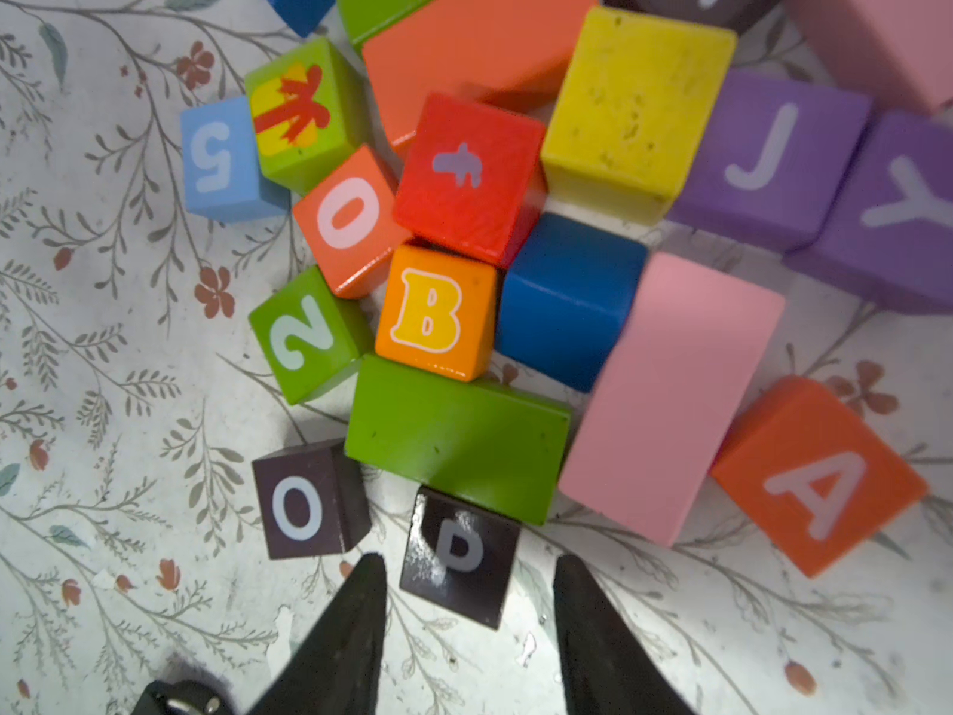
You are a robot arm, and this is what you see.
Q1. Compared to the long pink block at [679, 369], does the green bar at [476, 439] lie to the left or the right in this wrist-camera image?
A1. left

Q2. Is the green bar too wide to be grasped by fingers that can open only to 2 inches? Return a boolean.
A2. false

